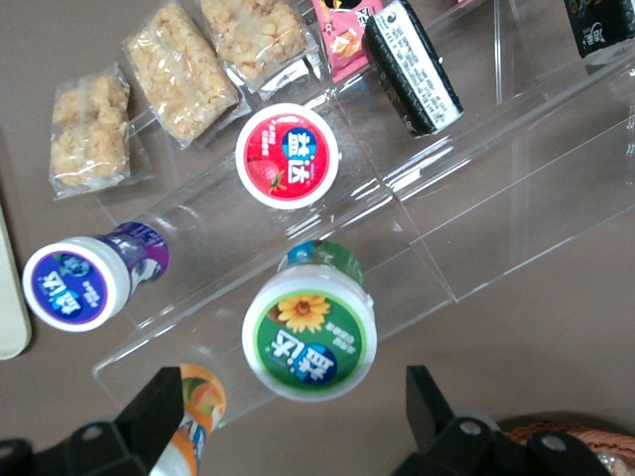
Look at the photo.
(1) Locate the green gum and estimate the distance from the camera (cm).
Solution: (310, 332), 15.3 cm
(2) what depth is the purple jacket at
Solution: This image doesn't seem to have a purple jacket in it.
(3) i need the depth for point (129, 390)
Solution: 25.8 cm.
